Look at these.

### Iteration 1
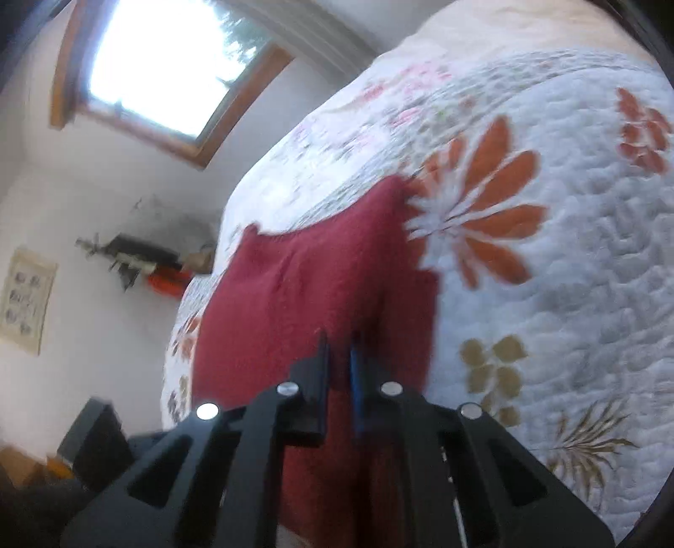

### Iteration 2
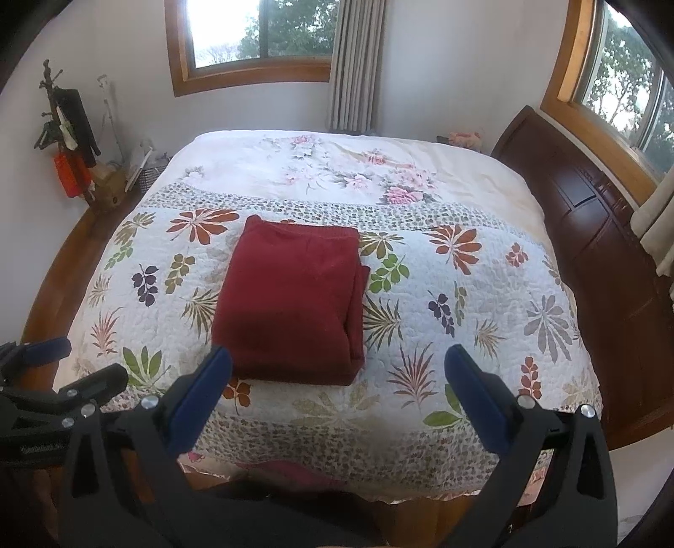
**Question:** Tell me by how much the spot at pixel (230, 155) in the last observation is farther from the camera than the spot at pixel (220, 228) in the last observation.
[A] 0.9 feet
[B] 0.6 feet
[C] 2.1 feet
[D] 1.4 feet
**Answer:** [C]

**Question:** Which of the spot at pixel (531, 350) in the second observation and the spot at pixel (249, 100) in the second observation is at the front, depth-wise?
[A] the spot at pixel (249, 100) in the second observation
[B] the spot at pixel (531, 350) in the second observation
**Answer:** [B]

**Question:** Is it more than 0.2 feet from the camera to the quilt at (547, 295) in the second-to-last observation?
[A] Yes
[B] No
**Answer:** [A]

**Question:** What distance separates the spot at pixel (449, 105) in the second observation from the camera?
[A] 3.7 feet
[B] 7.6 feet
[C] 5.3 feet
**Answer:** [C]

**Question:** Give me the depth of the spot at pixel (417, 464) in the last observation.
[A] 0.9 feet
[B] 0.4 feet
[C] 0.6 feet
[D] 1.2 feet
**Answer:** [D]

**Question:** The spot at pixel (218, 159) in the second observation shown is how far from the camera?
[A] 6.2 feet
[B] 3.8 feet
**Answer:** [B]

